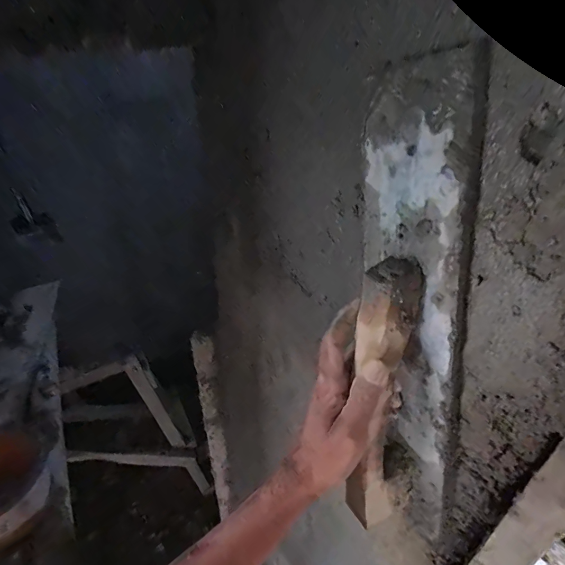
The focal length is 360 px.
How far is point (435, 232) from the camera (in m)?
0.264
